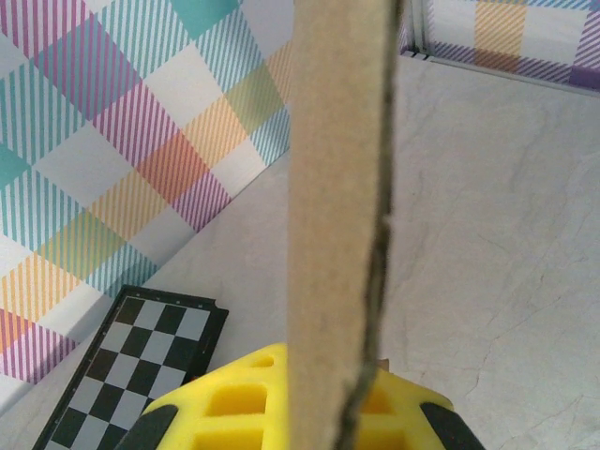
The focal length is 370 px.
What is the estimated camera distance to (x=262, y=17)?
547 millimetres

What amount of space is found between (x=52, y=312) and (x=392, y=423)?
2.081 ft

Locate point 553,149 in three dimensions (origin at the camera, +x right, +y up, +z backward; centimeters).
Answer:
(36.1, 10.7, -50.7)

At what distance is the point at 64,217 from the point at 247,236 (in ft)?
0.863

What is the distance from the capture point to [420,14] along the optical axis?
2.362ft

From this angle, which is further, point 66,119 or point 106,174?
point 106,174

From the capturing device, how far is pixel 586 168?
0.476 meters

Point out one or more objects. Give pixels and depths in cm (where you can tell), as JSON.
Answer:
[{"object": "cardboard", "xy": [337, 187]}, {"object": "black-and-white chessboard", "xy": [131, 366], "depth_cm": 48.8}]

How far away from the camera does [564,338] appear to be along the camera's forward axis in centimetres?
37.7

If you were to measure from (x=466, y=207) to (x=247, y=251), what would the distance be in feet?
1.079

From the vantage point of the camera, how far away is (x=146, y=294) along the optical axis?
1.807 feet

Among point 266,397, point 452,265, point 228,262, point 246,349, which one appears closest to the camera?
point 266,397

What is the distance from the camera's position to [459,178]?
531mm

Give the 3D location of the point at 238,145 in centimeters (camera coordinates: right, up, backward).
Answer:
(-9.6, 13.7, -62.9)

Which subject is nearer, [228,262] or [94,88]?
[94,88]

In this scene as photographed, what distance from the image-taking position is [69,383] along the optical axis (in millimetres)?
503

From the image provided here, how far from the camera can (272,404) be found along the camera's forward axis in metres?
0.065

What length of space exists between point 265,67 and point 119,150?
260 millimetres
